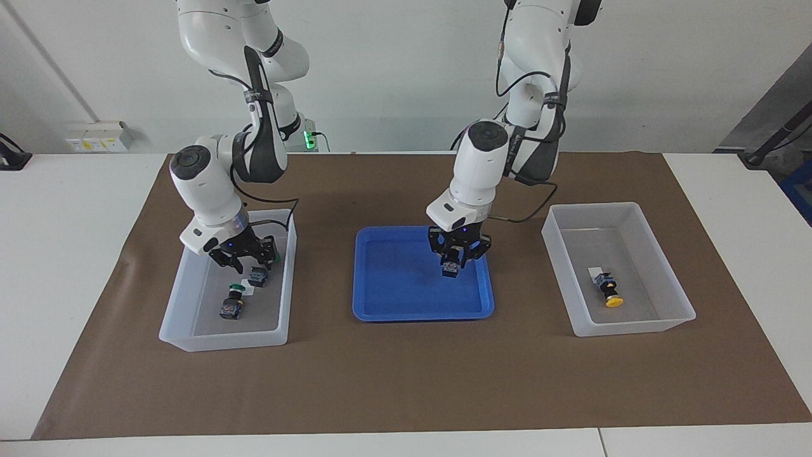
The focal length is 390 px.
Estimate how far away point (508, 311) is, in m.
0.936
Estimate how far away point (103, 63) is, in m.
1.612
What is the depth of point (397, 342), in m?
0.886
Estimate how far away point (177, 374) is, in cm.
83.2
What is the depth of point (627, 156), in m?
1.250
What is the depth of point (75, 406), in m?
0.790
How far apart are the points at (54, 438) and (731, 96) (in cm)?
274.3
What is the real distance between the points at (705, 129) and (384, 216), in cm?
195.9
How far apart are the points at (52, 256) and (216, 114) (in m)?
1.048
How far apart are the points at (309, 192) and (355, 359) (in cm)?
51.5
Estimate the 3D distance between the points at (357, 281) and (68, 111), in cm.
176.5
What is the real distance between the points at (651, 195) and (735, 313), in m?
0.378
